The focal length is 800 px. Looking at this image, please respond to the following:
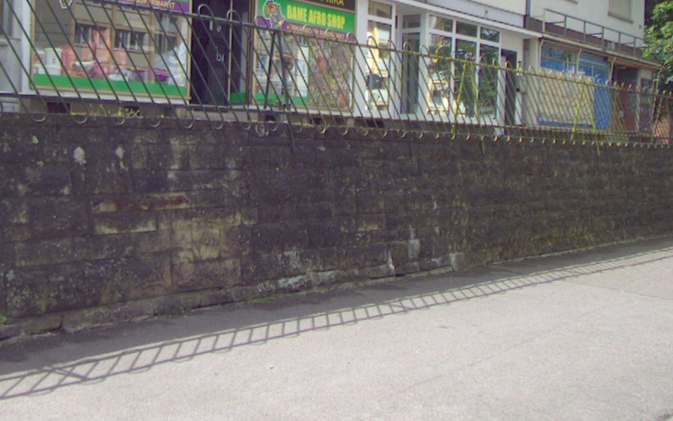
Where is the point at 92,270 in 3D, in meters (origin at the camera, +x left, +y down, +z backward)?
(1.69, 0.41, -5.43)

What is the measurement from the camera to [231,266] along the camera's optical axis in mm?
6610

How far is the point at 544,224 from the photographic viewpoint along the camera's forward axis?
449 inches

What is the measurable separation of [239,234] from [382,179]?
2.23 m

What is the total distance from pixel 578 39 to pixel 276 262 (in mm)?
20693

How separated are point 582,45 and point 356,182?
65.7ft

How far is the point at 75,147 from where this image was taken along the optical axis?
5.46 meters

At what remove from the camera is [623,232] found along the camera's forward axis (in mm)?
13613

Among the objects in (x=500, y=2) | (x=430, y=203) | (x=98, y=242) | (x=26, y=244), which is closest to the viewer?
(x=26, y=244)

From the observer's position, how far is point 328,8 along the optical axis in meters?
16.0

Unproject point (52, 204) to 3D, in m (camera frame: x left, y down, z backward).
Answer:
(1.92, -0.03, -5.23)

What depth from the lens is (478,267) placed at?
9555 mm

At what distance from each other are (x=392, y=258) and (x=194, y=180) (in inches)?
109

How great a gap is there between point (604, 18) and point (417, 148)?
21.6 meters

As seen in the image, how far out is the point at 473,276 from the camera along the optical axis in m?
8.89

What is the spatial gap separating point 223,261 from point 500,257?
474cm

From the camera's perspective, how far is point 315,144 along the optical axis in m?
7.65

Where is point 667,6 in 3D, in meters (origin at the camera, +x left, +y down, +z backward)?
(-13.10, -8.04, -35.67)

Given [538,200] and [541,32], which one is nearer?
[538,200]

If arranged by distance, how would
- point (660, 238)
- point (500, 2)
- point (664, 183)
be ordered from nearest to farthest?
point (660, 238)
point (664, 183)
point (500, 2)

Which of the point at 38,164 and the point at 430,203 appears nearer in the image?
the point at 38,164

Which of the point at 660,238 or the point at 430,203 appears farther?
the point at 660,238

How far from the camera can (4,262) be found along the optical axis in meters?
4.95
